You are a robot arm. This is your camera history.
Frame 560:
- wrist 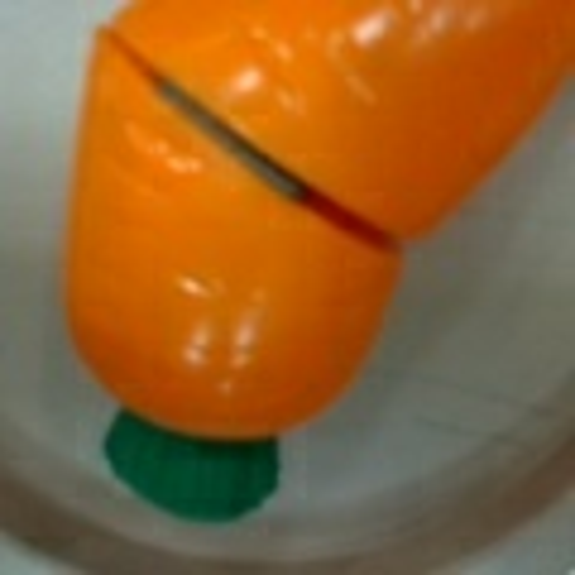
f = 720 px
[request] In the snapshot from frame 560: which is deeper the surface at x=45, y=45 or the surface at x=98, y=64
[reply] surface at x=45, y=45
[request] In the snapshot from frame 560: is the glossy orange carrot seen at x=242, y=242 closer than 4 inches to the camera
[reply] Yes
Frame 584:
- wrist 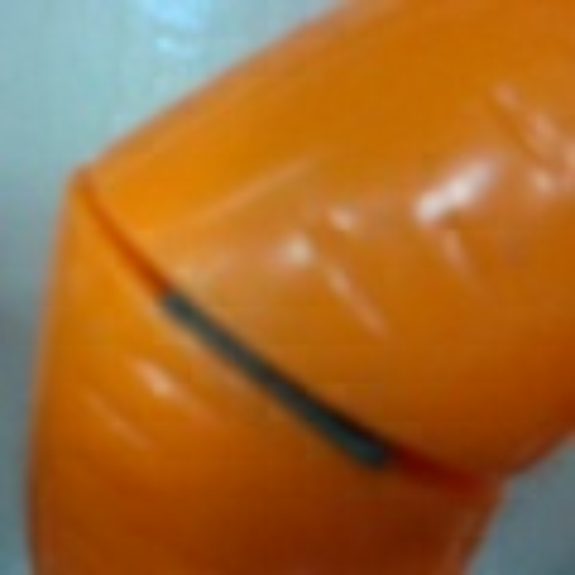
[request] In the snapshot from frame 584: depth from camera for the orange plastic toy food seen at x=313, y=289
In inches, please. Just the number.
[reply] 1.4
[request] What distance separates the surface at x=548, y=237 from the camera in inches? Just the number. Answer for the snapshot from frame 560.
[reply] 3.7
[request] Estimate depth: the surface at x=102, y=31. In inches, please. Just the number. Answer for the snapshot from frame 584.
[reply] 2.8
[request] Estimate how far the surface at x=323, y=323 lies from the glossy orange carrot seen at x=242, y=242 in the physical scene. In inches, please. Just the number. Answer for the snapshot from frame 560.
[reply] 0.4
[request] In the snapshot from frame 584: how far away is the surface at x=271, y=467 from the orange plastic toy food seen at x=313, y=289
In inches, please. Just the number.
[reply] 0.4
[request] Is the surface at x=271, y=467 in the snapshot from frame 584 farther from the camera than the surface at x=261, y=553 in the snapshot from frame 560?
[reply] No
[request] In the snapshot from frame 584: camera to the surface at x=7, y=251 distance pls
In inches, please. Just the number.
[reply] 2.9
